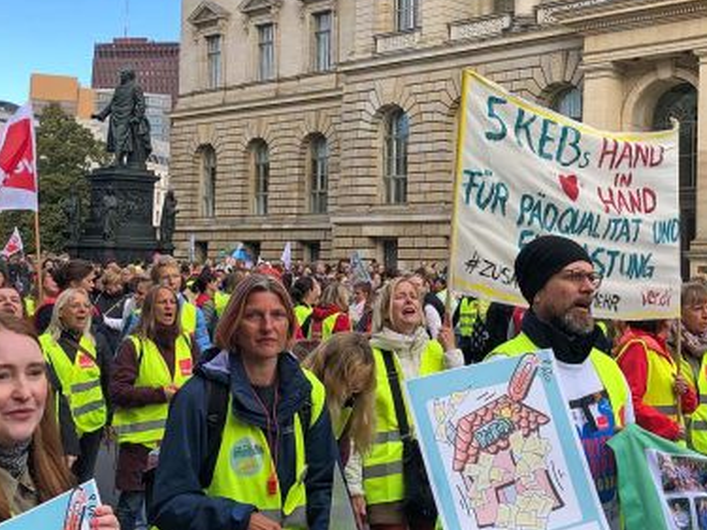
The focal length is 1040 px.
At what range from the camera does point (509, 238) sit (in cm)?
480

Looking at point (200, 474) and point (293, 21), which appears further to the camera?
point (293, 21)

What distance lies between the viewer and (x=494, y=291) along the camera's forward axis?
4.68 metres

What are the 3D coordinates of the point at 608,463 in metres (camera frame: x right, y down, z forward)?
(0.87, 0.68, 3.50)

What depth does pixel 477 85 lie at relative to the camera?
473cm

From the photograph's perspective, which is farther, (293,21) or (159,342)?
(293,21)

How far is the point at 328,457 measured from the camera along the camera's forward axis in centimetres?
370

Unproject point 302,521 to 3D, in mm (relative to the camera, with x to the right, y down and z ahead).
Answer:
(-172, 876, 3558)

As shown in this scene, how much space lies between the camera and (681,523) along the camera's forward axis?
3.24 m

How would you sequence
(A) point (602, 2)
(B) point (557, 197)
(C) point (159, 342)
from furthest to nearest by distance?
1. (A) point (602, 2)
2. (C) point (159, 342)
3. (B) point (557, 197)

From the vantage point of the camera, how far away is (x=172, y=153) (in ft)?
172

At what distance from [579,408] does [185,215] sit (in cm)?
4864

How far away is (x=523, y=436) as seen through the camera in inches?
125

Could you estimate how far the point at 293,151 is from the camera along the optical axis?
45.5 m

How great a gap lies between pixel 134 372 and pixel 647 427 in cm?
325

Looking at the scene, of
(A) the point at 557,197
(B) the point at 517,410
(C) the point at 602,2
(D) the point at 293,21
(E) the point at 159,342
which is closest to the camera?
(B) the point at 517,410

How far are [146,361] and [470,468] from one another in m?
3.97

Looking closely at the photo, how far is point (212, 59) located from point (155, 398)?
151 feet

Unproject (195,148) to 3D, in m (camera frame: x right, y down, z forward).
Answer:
(-7.57, -5.61, 50.92)

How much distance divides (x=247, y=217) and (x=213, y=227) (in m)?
2.22

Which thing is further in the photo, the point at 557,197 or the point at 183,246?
the point at 183,246

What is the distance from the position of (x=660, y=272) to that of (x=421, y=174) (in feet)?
105

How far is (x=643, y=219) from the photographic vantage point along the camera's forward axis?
210 inches
